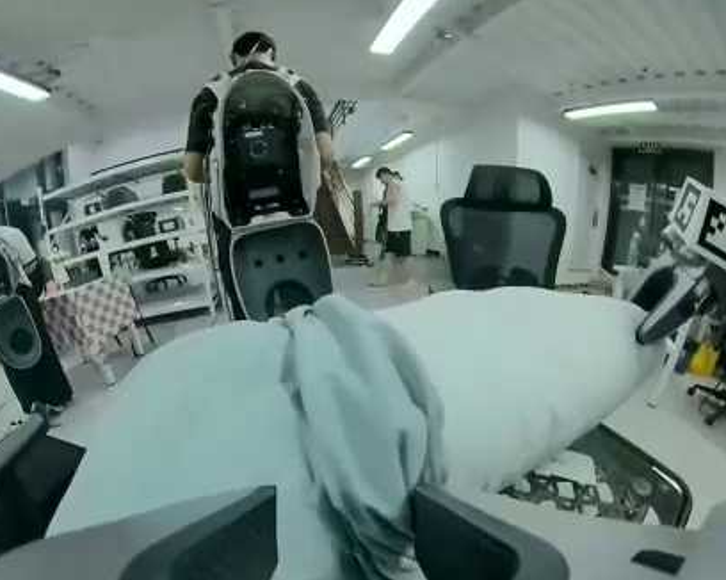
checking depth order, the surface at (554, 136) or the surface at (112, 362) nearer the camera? The surface at (112, 362).
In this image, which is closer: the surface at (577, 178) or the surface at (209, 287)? The surface at (209, 287).
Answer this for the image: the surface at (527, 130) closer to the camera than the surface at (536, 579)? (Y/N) N.
